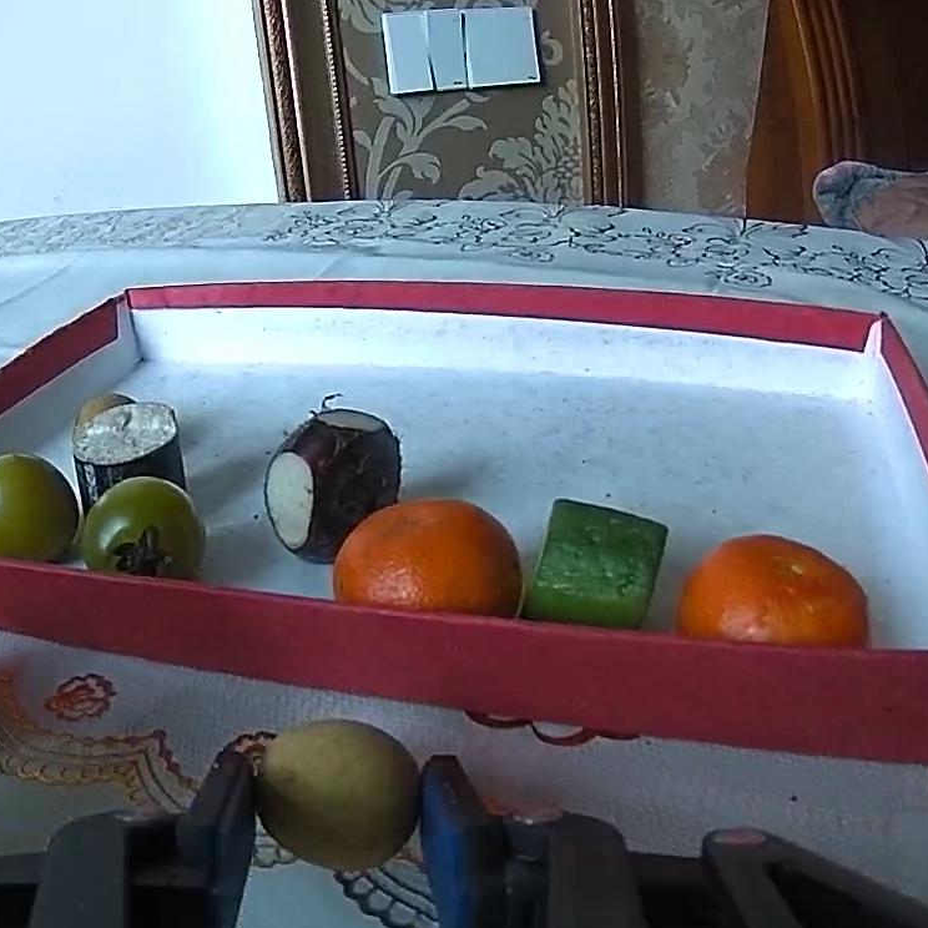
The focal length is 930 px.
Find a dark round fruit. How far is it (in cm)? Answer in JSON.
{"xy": [145, 526], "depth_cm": 23.9}
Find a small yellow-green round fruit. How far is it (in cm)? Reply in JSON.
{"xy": [338, 785], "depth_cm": 13.4}
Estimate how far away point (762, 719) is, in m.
0.176
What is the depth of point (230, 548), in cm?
27.5
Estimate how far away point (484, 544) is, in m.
0.204
